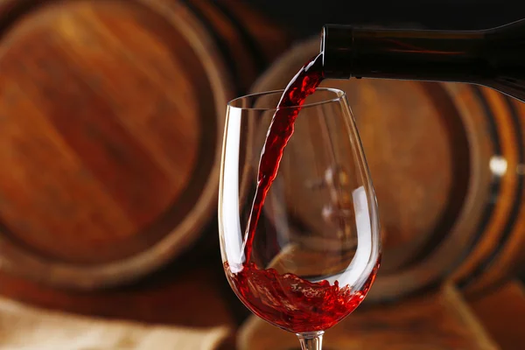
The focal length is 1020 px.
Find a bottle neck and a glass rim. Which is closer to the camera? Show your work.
Bottle neck: pixel (403, 54), depth: about 52.4 cm
Glass rim: pixel (280, 92), depth: about 63.6 cm
Comparison: 52.4 < 63.6
Closer: bottle neck
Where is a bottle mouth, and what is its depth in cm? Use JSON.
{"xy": [337, 51], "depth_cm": 52.6}
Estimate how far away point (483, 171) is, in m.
0.875
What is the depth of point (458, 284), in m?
0.932
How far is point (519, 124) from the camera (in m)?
0.864
